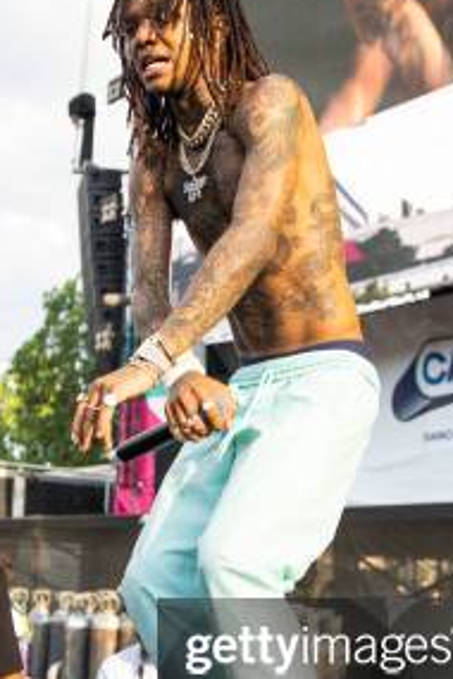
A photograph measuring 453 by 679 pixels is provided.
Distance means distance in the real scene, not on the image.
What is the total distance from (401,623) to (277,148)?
6.83 metres

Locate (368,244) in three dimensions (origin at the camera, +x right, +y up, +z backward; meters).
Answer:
(1.61, 1.08, -12.77)

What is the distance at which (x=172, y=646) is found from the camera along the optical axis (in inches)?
117

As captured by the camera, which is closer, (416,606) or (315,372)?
(315,372)

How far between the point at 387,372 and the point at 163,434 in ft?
36.9

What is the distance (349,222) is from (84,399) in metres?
10.9

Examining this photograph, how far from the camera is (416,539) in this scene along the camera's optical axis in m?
9.35

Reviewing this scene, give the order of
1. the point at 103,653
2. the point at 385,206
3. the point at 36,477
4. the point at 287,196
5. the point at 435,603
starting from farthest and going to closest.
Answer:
the point at 36,477, the point at 385,206, the point at 103,653, the point at 435,603, the point at 287,196

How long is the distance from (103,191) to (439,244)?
379 inches

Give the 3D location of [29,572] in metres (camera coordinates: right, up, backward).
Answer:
(-2.39, -2.84, -13.50)

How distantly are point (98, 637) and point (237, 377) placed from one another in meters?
8.23

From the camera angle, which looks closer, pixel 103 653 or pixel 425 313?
pixel 103 653

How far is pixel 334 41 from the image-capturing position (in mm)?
14187

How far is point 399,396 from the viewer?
13448 mm

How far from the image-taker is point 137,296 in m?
3.30

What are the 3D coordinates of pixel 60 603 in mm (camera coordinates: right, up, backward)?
(-1862, -2972, -12457)

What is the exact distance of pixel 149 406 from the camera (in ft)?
55.2

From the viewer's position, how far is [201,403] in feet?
8.38

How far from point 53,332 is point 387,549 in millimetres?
24852

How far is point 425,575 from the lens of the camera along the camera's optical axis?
9.36 m

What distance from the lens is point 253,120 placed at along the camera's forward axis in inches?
114

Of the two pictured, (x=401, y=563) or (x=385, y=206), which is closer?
(x=401, y=563)

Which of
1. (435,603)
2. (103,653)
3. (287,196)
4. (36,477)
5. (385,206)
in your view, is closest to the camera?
(287,196)
